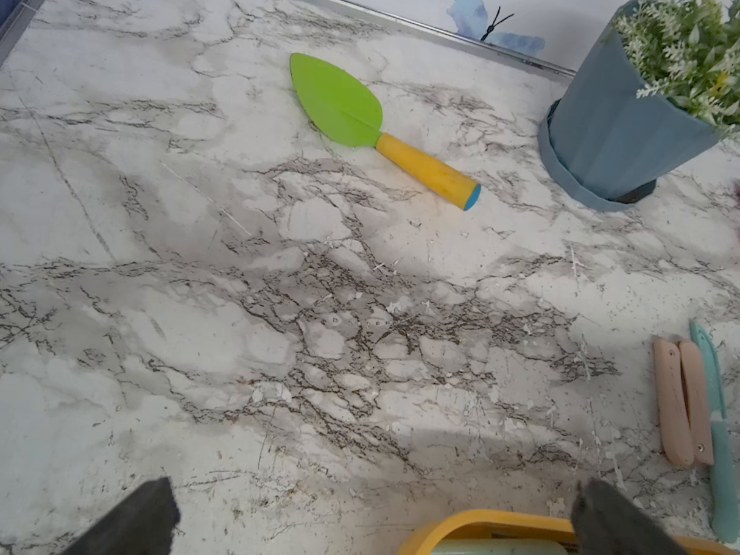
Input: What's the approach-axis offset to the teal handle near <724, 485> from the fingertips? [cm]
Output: Roughly 15.5 cm.
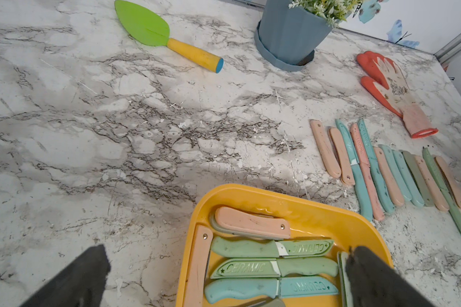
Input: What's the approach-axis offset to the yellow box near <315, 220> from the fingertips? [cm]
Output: Roughly 16.0 cm.
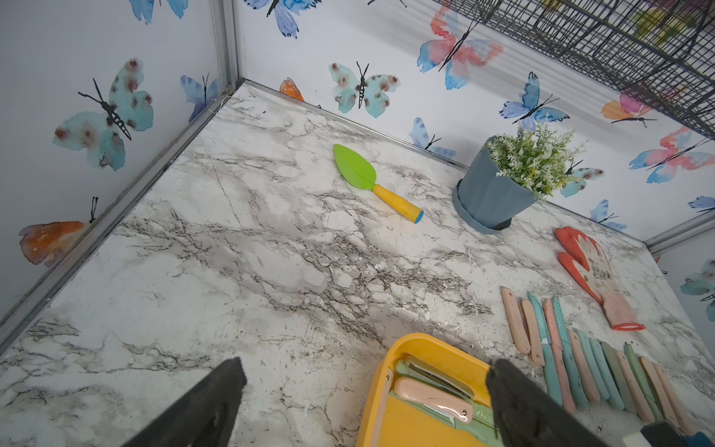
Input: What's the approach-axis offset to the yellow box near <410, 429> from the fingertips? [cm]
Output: Roughly 9.5 cm.
